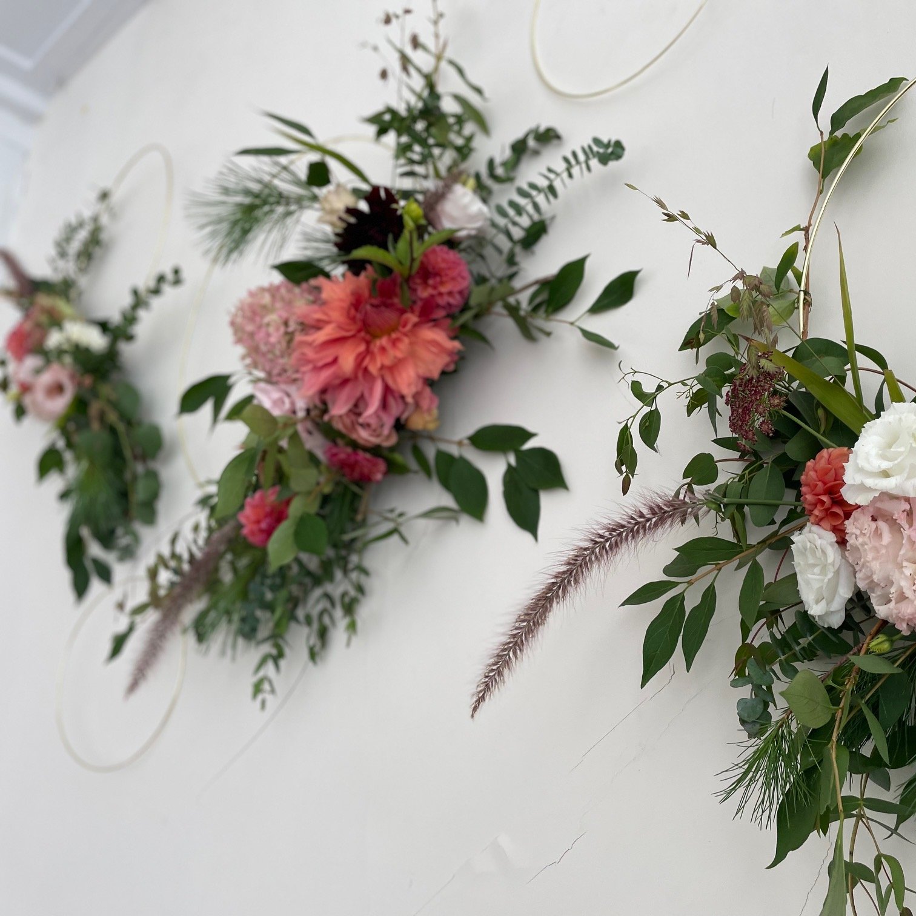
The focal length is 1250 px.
Is the pink carnation located at (x=902, y=560) nearer the camera than the ornamental grass plume located at (x=580, y=572), or is it the reverse? Format: JSON
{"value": "pink carnation"}
The ornamental grass plume located at (x=580, y=572) — real length (centimeters)? No need to be exact. Format: JSON
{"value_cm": 19}
Length of the straight line joining the pink carnation located at (x=902, y=560) and the ornamental grass plume located at (x=580, y=572) (centimeters)? No need to be exact. Format: JSON
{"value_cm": 20}
